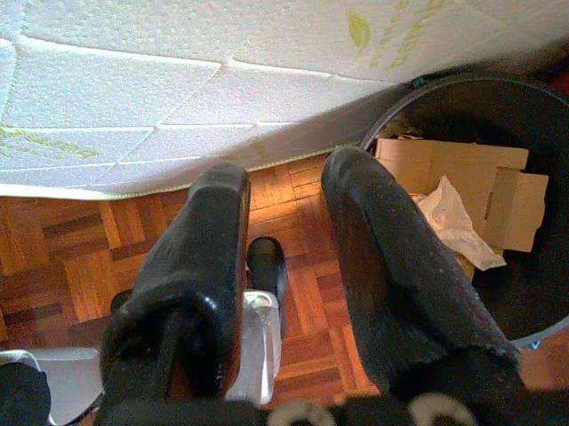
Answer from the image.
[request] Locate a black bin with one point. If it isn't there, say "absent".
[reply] (498,214)
